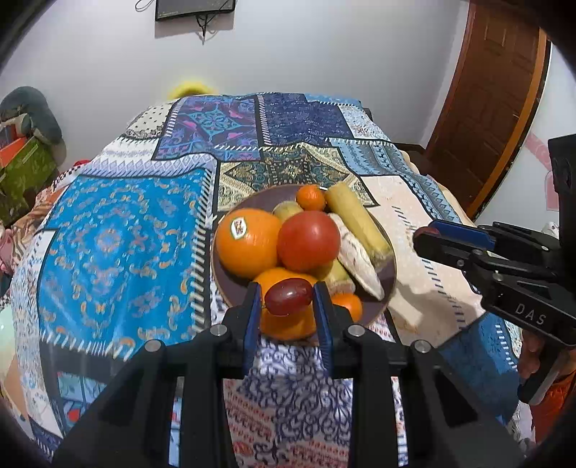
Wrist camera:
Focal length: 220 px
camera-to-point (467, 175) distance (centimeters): 141.8
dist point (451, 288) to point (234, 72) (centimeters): 128.8
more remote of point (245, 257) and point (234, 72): point (234, 72)
